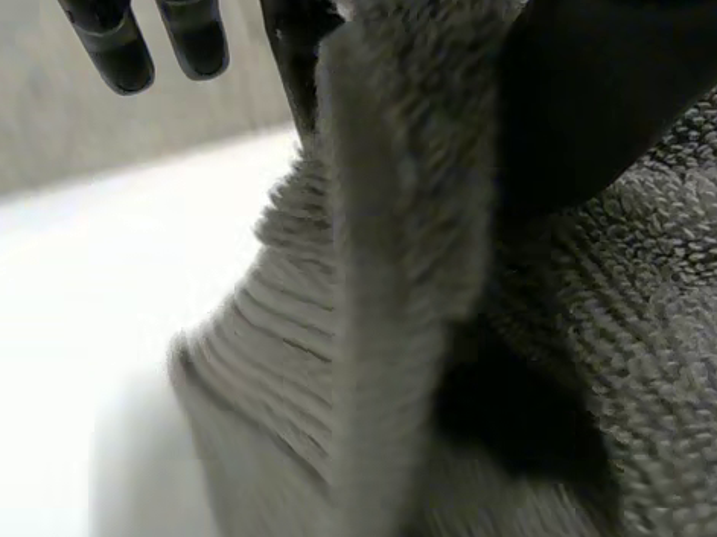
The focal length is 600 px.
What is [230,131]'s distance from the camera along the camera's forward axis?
2.191ft

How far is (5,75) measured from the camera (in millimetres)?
567

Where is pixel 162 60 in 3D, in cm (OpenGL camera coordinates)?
(-20.1, 21.5, -61.2)

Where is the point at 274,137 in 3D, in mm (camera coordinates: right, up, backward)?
(-93, 146, -662)

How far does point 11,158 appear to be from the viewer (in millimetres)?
595

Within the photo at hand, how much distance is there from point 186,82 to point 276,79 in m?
0.097

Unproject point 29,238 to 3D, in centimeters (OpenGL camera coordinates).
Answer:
(-27.3, 2.6, -50.4)

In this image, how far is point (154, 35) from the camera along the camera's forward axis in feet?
1.967

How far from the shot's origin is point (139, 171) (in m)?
0.627

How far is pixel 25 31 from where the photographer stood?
56.0 cm

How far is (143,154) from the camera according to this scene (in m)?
0.641

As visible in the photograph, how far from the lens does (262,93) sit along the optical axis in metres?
0.666

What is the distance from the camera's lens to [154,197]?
54.9 cm
